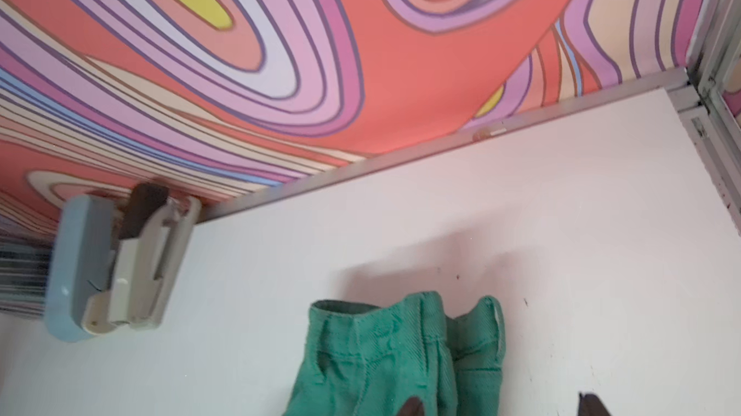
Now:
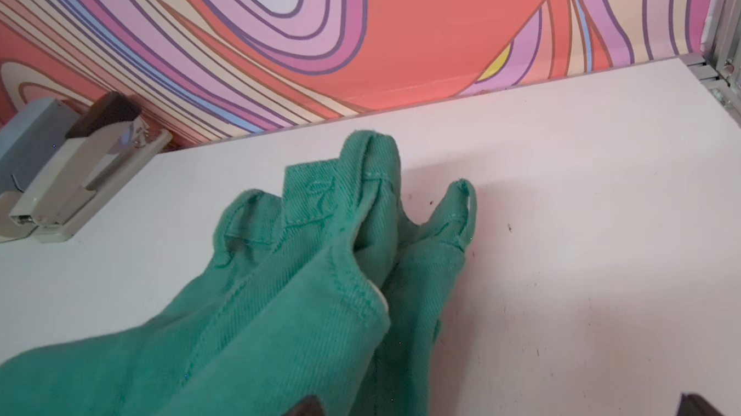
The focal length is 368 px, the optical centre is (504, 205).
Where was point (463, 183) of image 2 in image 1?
[490, 299]
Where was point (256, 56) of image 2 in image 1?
[264, 132]
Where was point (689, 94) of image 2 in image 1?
[673, 135]
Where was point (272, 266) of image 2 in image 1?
[369, 402]
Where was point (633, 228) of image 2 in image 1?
[626, 295]
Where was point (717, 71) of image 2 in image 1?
[698, 92]
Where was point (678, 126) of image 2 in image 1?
[662, 178]
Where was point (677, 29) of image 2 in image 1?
[663, 48]
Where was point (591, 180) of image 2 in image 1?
[589, 245]
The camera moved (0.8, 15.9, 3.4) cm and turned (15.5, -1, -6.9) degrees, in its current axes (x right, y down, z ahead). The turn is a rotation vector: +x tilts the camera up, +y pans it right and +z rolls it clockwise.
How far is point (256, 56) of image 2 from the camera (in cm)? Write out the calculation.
In image 1: (264, 132)
Lens distortion: small, but non-square pixels can throw off triangulation
Estimated depth ≈ 40.4 cm
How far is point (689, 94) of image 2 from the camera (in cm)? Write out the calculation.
In image 1: (673, 135)
Lens distortion: small
With the camera's turn undone = (673, 135) rotated by (-15.5, 1, 6.9) degrees = (681, 256)
Parallax in y = 256 − 94 = 162 px
Pixels from centre = 256 − 205 = 51 px
Depth = (focal length × move down − pixels from centre × move ahead) ÷ parallax = (368 × 15.9 − 51 × 3.4) ÷ 162 = (5851.2 − 173.4) ÷ 162 = 5677.8 ÷ 162 = 35.0 cm
